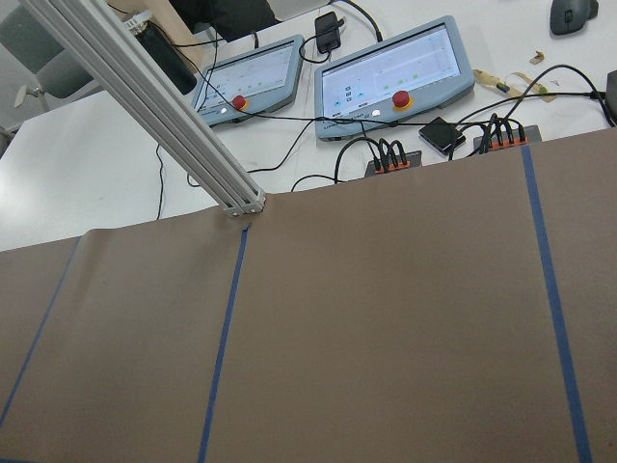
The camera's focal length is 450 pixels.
Question: The spot at pixel (146, 291) is how far from the camera? Reply in plain English.
Answer: Roughly 70.9 centimeters from the viewpoint.

Question: Estimate depth: the spot at pixel (294, 364). Reply in plain English.
Answer: It's about 53.2 centimeters away.

Question: Checking: how far is the spot at pixel (279, 399) from my camera right now? Reply in plain English.
Answer: 51.6 centimeters or so.

Question: Depth check: which is nearer the camera, the spot at pixel (46, 60) or the spot at pixel (127, 271)? Reply in plain English.
Answer: That would be the spot at pixel (127, 271).

Question: What's the camera depth reading for the spot at pixel (42, 363)? Reply in plain English.
Answer: Looks like 72.4 centimeters.

Question: What's the camera's distance to the spot at pixel (44, 191)? Reply in plain English.
Answer: The spot at pixel (44, 191) sits about 126.5 centimeters away.

